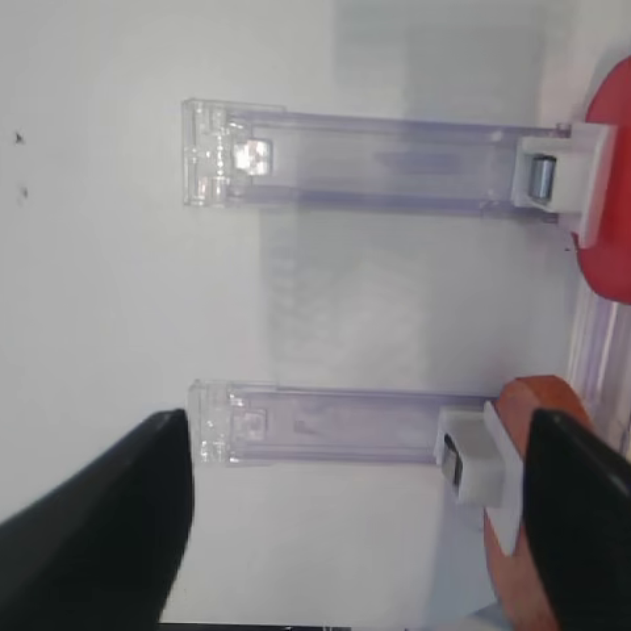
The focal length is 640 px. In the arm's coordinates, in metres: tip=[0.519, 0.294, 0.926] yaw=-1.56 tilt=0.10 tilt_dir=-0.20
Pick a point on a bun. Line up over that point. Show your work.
Bun: at (510, 580)
Going straight down, the gripper lands at: (345, 258)
Gap right in the image ≈ 0.059 m
Gap up in the image ≈ -0.106 m
Image right, in the arm's axes = (cos(yaw), sin(yaw)) = (cos(-1.56), sin(-1.56)) = (0.011, -1.000)
Image up, in the arm's axes = (-sin(yaw), cos(yaw)) = (1.000, 0.011)
Move = gap right × image right + gap up × image up = 0.059 × (0.011, -1.000) + (-0.106) × (1.000, 0.011) = (-0.105, -0.060) m
Goal = tip + move = (0.519, 0.294) + (-0.105, -0.060) = (0.414, 0.234) m
Distance to move = √((-0.105)² + (-0.060)²) = 0.121 m
Lined up before moving (within 0.02 m)? 0.121 ≥ 0.02, so no
